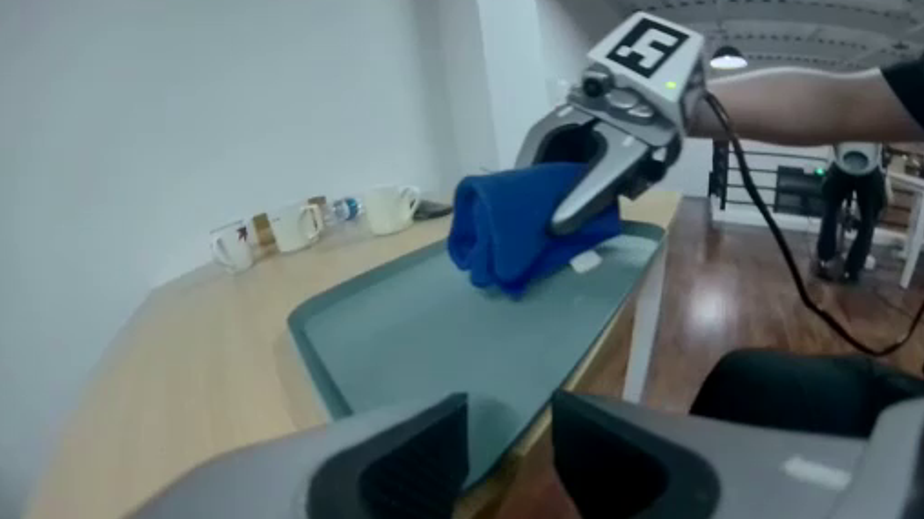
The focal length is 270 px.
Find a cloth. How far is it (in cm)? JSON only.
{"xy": [500, 239], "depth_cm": 17.0}
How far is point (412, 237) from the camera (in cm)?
44.8
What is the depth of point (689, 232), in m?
2.029
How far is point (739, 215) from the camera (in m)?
2.037
